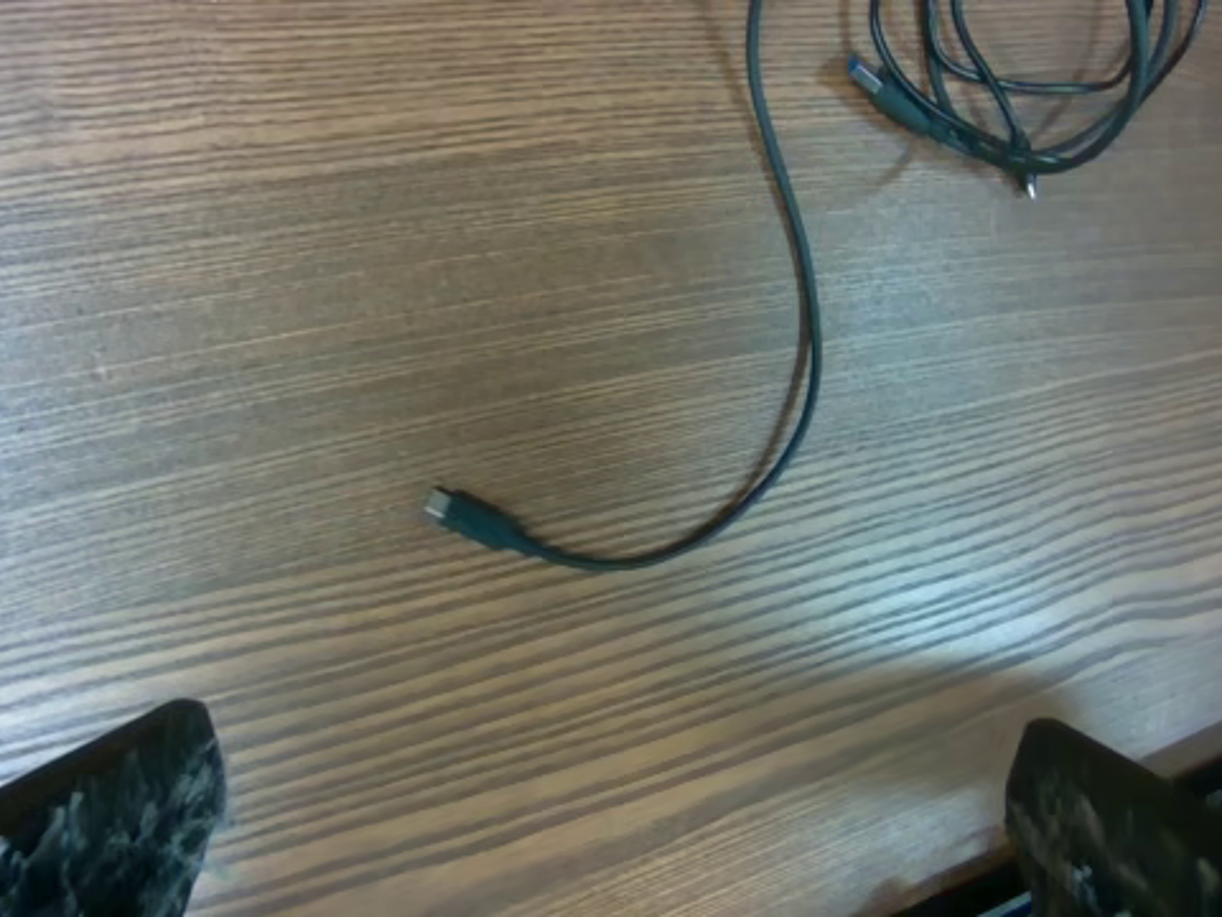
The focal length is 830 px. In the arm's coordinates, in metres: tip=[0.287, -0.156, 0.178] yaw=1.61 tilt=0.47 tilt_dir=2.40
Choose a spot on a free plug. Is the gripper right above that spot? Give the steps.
Free plug: at (462, 518)
Where the gripper would land: (428, 488)
Offset right in the picture ~ 0.010 m
Offset up in the picture ~ -0.010 m
Picture right, in the arm's axes = (cos(yaw), sin(yaw)) = (cos(1.61), sin(1.61)) = (-0.039, 0.999)
Picture up, in the arm's axes = (-sin(yaw), cos(yaw)) = (-0.999, -0.039)
Move = offset right * picture right + offset up * picture up = 0.010 * (-0.039, 0.999) + (-0.010) * (-0.999, -0.039) = (0.010, 0.010) m
Target = tip + move = (0.287, -0.156) + (0.010, 0.010) = (0.297, -0.146) m
Length of the move = sqrt(0.010**2 + 0.010**2) = 0.014 m
Lined up (within 0.02 m)? 0.014 < 0.02, so yes
